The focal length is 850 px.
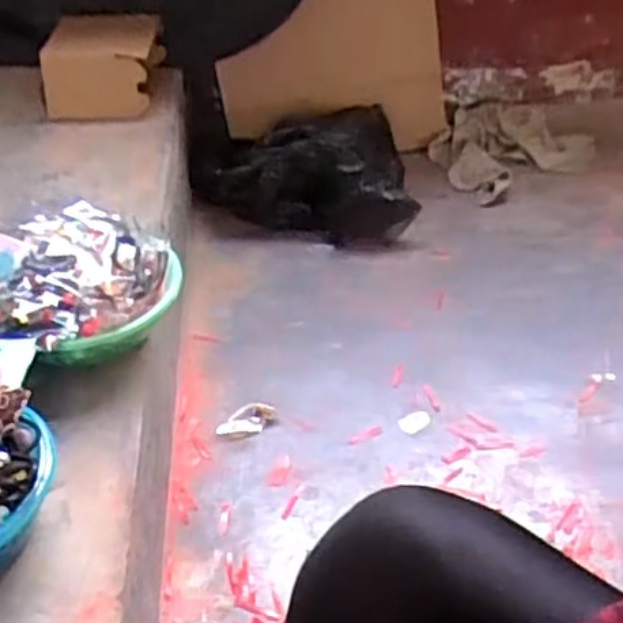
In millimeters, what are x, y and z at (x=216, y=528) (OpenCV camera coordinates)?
(-118, 271, 1036)

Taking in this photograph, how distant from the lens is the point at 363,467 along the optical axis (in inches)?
43.80

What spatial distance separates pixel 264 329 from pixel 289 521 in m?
0.416

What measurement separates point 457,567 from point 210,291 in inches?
40.97

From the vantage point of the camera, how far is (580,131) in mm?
1830

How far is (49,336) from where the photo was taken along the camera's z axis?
892mm

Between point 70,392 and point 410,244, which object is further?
point 410,244

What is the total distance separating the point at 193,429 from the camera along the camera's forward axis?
116.8 centimetres

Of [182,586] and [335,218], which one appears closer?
[182,586]

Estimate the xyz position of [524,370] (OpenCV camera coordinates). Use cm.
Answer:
(31.0, 8.8, 125.5)

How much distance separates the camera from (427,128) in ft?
6.830

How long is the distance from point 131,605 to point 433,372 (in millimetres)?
652

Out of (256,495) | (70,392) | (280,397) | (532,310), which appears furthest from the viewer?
(532,310)

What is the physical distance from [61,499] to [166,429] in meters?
0.229

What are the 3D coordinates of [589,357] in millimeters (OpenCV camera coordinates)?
(410, 69, 1275)

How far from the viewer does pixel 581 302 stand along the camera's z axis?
1.398 m

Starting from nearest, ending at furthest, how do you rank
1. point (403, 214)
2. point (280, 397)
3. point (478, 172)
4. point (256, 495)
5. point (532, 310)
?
point (256, 495)
point (280, 397)
point (532, 310)
point (403, 214)
point (478, 172)

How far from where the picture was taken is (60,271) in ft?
3.174

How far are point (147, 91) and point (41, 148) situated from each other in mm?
234

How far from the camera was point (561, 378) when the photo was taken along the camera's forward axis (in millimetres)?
1240

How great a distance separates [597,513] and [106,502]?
1.972 ft

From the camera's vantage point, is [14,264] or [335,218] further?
[335,218]

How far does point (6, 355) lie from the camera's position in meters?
0.858
